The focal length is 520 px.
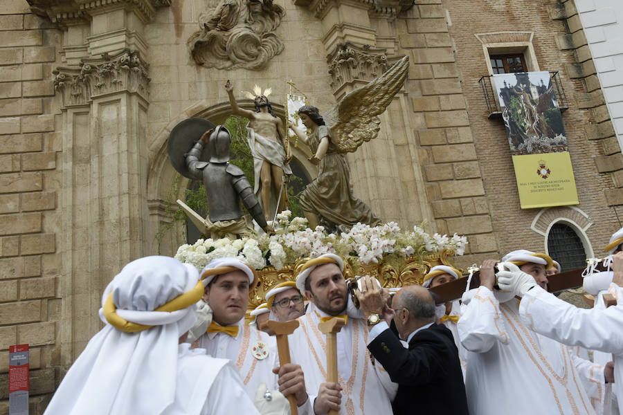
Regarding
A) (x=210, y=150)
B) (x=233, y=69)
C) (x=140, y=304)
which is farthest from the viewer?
(x=233, y=69)

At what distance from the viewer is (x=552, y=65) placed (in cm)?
1588

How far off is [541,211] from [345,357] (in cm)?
1246

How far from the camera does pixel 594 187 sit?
1480cm

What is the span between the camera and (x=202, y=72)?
1361cm

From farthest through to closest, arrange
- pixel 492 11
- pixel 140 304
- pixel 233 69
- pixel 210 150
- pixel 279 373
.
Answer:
pixel 492 11, pixel 233 69, pixel 210 150, pixel 279 373, pixel 140 304

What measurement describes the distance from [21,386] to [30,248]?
3.26m

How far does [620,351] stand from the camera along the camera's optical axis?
299 centimetres

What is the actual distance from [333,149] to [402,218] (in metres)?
4.01

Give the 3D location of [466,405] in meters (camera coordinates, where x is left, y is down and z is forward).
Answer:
(-1.01, 1.29, 3.37)

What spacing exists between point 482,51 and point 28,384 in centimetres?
1471

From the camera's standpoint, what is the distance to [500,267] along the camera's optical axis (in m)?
3.51

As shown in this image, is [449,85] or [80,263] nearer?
[80,263]

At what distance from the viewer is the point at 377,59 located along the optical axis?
44.4 feet

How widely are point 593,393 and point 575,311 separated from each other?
1632 mm

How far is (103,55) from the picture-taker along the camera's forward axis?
1244 cm

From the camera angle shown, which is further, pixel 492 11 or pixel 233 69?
pixel 492 11

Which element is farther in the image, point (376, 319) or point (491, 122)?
point (491, 122)

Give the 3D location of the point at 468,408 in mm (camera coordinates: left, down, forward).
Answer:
(-1123, 1434, 3695)

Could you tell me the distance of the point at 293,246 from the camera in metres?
7.26

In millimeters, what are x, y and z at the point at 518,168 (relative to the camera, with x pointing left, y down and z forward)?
(-5825, -1099, 14555)

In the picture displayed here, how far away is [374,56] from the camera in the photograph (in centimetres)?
1347

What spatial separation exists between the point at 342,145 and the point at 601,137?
9978 mm
